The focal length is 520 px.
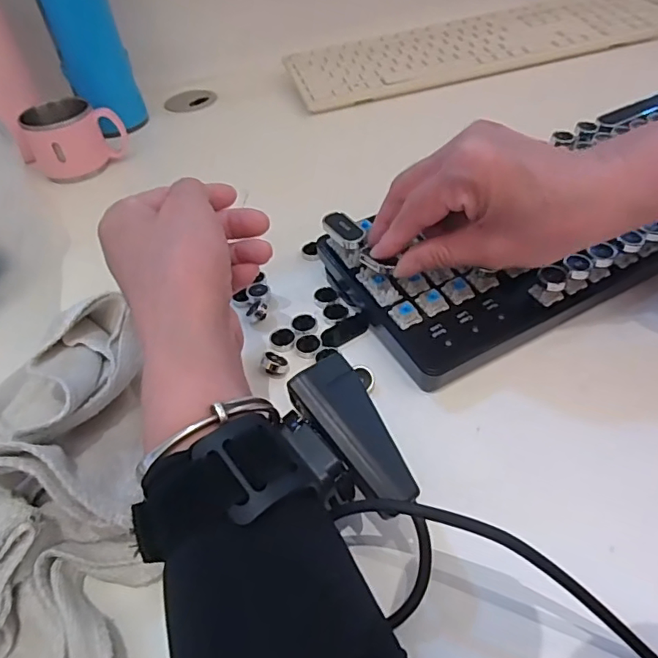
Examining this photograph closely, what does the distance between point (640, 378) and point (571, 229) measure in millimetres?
102

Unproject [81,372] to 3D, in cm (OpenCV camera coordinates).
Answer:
(-13.0, 2.3, 27.2)

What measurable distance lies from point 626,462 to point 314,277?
0.721 ft

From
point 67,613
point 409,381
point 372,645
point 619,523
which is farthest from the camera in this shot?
point 409,381

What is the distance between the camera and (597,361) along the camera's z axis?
0.30 metres

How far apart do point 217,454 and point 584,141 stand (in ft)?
1.20

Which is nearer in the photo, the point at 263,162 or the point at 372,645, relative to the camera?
the point at 372,645

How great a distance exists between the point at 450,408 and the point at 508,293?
0.08 metres

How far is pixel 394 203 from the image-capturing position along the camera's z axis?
30.1cm

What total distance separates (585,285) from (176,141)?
460 mm

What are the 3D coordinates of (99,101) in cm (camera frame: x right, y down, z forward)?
(-25.0, -24.8, 56.5)

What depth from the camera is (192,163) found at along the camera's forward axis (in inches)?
22.86

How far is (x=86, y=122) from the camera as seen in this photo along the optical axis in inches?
19.21

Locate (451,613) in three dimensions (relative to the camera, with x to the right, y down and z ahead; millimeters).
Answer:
(51, 118, 217)

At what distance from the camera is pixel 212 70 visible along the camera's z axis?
2.219ft

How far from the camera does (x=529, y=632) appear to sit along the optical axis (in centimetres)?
21.1

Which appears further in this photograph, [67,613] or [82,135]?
[82,135]

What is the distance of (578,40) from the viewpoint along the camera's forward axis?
60.2cm

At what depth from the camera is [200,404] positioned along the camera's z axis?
19.1 cm

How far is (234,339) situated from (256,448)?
0.209 ft

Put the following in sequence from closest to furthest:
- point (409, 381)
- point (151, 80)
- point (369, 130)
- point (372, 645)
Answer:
point (372, 645) < point (409, 381) < point (369, 130) < point (151, 80)

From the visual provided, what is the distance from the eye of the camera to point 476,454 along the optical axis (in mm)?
264

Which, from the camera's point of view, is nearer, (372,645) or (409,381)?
(372,645)
